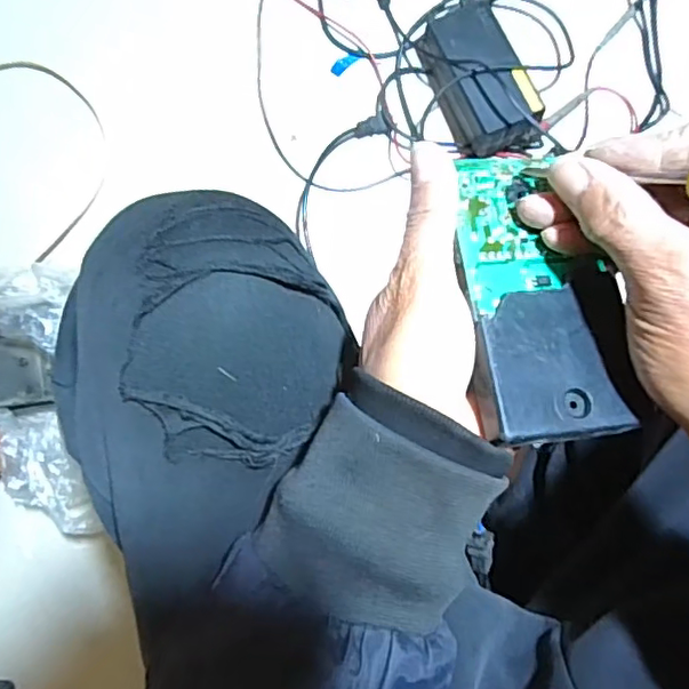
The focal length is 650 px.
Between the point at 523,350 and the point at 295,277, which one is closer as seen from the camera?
the point at 523,350

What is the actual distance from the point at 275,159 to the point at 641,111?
462 mm

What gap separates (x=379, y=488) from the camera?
9.72 inches

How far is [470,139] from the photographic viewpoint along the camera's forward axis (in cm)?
75.1

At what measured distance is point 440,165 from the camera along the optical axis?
0.28 m

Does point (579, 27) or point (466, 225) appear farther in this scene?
point (579, 27)

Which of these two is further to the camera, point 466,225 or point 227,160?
point 227,160

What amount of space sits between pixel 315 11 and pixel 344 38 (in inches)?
1.93

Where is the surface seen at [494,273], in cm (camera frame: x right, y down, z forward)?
(6.4, -3.1, 27.9)

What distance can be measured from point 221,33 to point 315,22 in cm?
12.1

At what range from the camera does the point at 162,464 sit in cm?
28.6

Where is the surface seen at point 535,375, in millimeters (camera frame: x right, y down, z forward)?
(77, 12, 264)

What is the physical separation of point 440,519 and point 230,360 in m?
0.11

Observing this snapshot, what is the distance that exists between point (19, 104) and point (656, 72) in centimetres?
80.2

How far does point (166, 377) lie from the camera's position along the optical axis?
27.8 cm

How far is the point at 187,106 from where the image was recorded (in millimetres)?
816

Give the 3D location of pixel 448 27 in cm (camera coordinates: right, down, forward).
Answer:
(12.1, -37.1, 74.8)

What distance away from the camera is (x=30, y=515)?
0.78m

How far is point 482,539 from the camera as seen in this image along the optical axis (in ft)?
1.20

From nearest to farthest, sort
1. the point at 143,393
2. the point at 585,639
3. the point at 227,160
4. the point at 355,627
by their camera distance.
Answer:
the point at 355,627 < the point at 143,393 < the point at 585,639 < the point at 227,160

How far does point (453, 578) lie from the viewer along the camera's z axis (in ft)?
0.88

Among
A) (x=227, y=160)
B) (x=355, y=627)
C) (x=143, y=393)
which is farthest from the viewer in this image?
(x=227, y=160)

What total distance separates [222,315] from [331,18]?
2.136 feet
